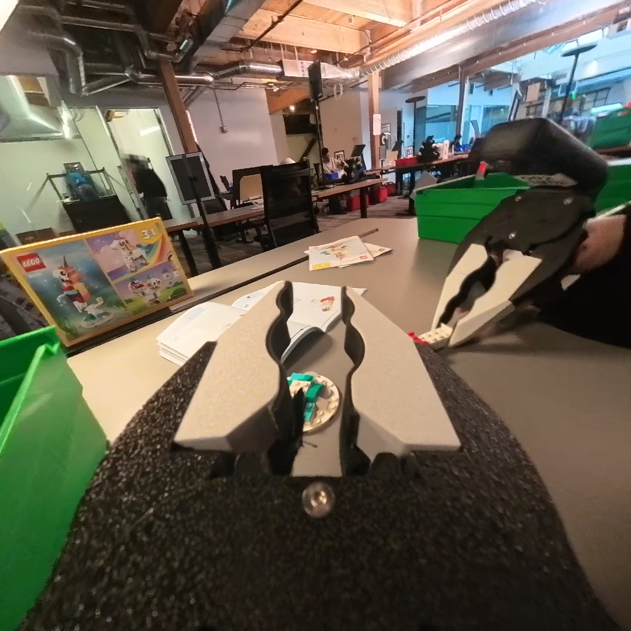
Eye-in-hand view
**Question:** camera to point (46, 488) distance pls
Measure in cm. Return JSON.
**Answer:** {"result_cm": 11.9}

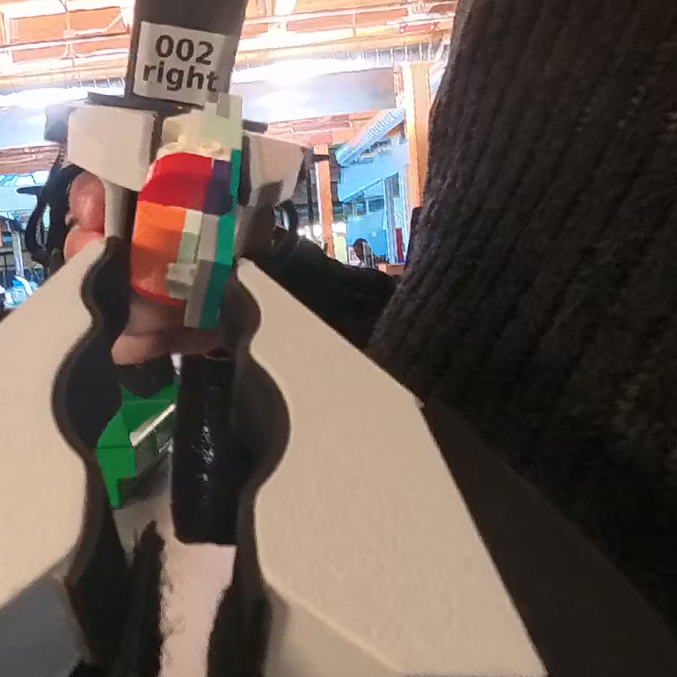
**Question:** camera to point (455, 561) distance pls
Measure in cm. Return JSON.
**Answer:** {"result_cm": 7.9}

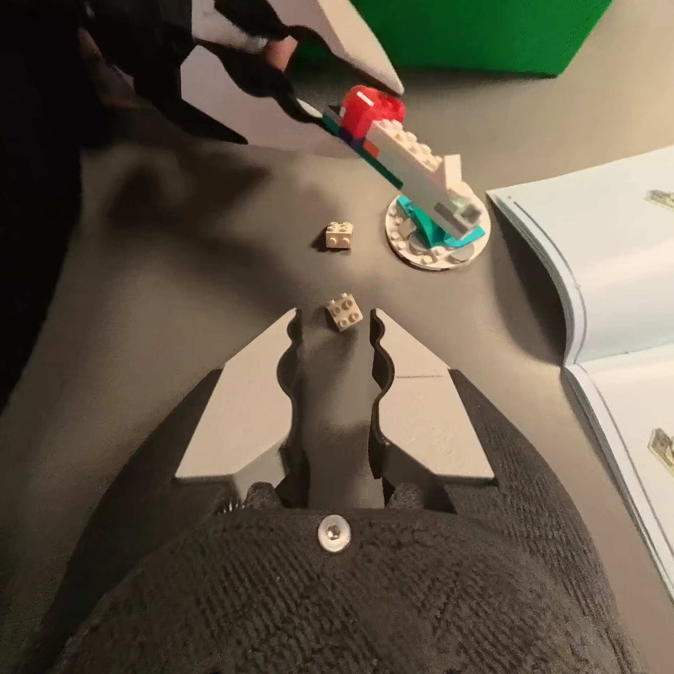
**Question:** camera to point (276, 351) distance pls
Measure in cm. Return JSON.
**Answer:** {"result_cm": 10.2}

